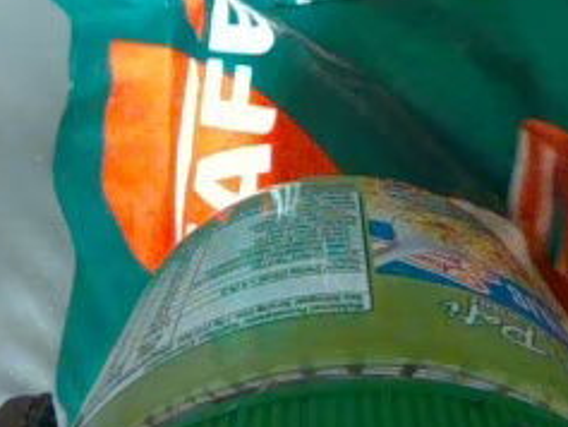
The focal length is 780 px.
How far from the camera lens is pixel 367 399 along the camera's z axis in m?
0.069

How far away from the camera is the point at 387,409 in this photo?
0.223 ft

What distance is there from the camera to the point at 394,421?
67mm

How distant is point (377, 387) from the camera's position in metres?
0.070

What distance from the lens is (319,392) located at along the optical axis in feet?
0.230
